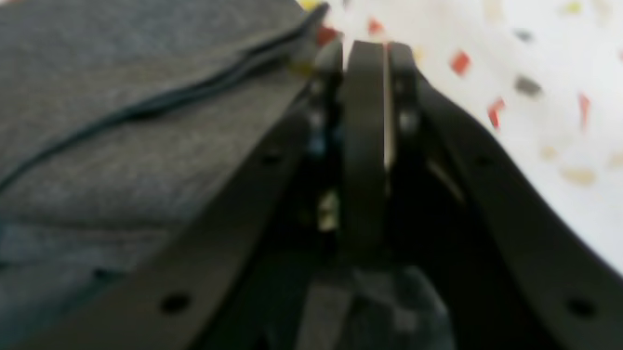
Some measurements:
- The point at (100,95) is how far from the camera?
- ~0.178 meters
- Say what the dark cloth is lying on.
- A white speckled surface
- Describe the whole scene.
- A crumpled, dark grey-blue cloth lies on a white surface scattered with red, yellow and grey flecks. Dark gripper fingers reach in from the bottom and meet over the cloth near its edge. The image is blurry.
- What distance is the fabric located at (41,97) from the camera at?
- ~0.183 meters
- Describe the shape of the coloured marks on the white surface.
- Small, irregular flecks
